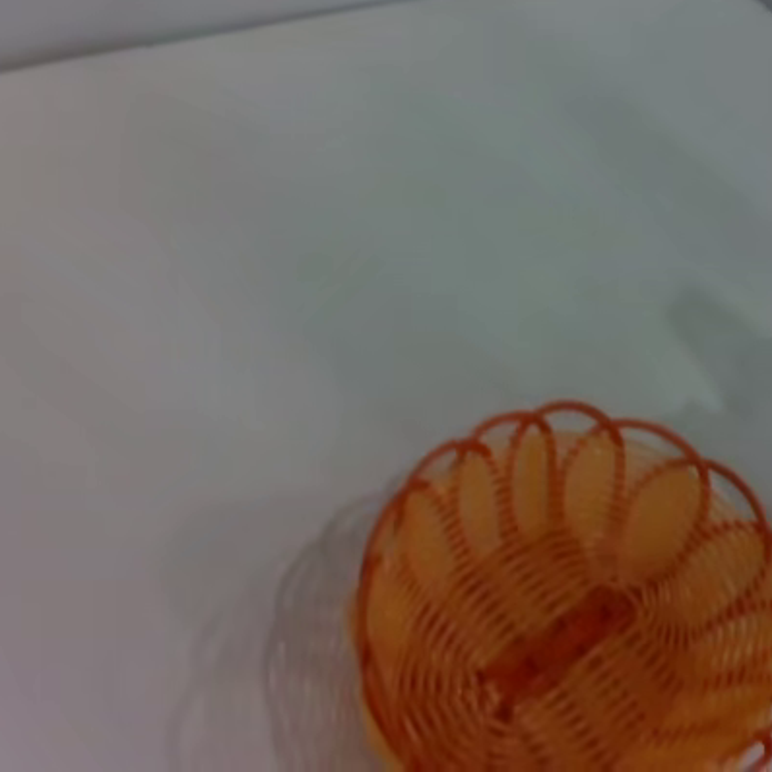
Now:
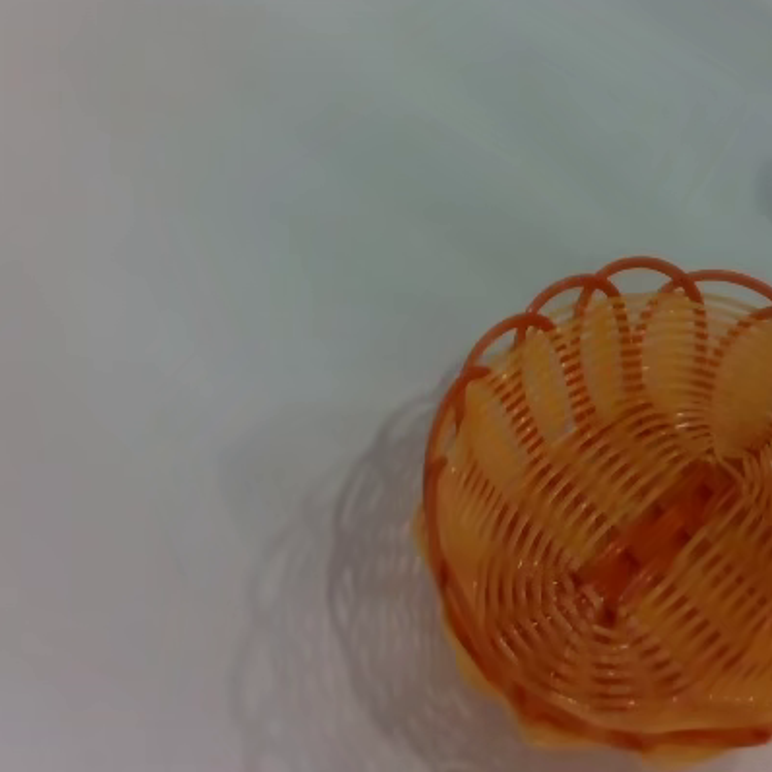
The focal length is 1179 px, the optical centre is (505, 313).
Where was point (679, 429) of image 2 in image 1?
[590, 556]
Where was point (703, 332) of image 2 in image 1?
[621, 473]
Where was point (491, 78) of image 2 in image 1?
[468, 222]
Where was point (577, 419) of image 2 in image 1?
[501, 536]
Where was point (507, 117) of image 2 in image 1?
[477, 258]
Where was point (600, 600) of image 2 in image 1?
[498, 697]
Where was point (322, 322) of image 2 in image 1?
[290, 422]
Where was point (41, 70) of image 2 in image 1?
[75, 170]
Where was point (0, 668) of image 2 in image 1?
out of view
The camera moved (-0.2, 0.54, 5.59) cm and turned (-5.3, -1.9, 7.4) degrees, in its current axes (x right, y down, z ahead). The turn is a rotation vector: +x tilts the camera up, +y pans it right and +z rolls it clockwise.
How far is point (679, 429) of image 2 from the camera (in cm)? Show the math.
Match in image 1: (590, 556)
Lens distortion: small
With the camera's turn undone = (590, 556) rotated by (5.3, 1.9, -7.4) degrees = (651, 430)
Shift in x = 651 - 679 = -28 px
Pixels from centre = 651 - 505 = 146 px
Depth = (focal length * move right - pixels from centre * move ahead) / shift = (1179 * (-0.2) - 146 * 5.59) / (-28) = (-235.8 - 816.14) / (-28) = -1051.94 / (-28) = 37.6 cm
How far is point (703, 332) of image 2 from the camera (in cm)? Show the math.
Match in image 1: (621, 473)
Lens distortion: small
With the camera's turn undone = (621, 473) rotated by (5.3, 1.9, -7.4) degrees = (672, 345)
Shift in x = 672 - 703 = -31 px
Pixels from centre = 672 - 505 = 167 px
Depth = (focal length * move right - pixels from centre * move ahead) / shift = (1179 * (-0.2) - 167 * 5.59) / (-31) = (-235.8 - 933.53) / (-31) = -1169.33 / (-31) = 37.7 cm
